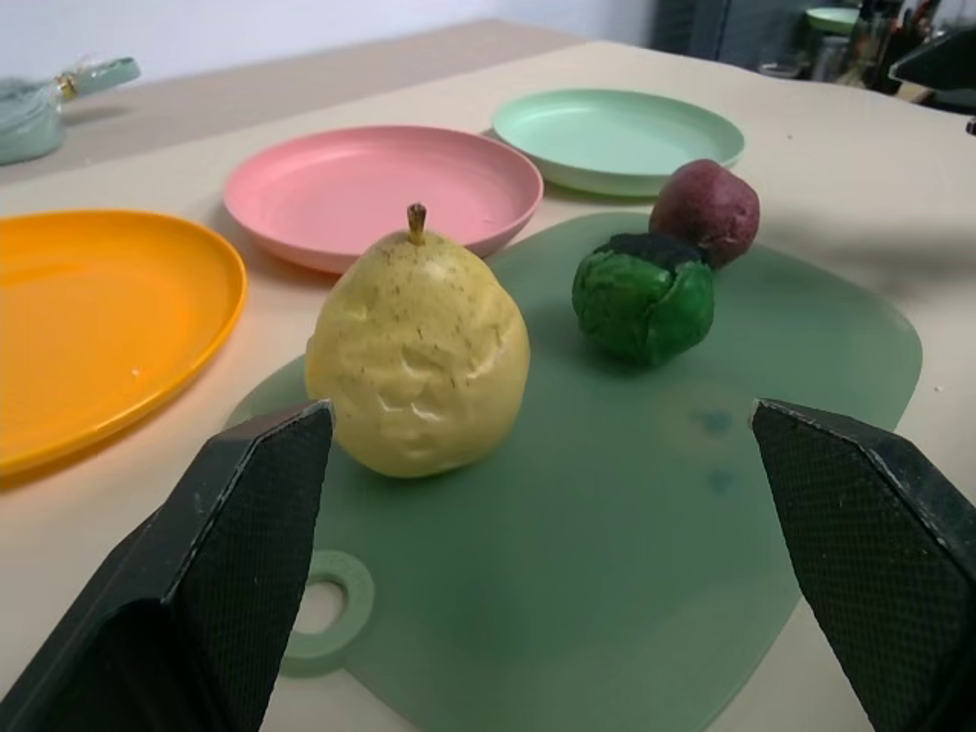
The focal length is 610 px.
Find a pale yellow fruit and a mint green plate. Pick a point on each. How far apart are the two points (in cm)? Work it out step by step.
Pale yellow fruit: pixel (418, 343), depth ≈ 17.2 cm
Mint green plate: pixel (598, 141), depth ≈ 49.5 cm
Offset in the image plane ≈ 21.1 cm
Depth offset = 49.5 - 17.2 = 32.3 cm
Total distance = sqrt(offset in the image plane^2 + depth offset^2) = sqrt(21.1^2 + 32.3^2) = 38.6 cm
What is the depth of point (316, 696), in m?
0.16
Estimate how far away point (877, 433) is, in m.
0.08
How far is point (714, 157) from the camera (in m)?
0.47
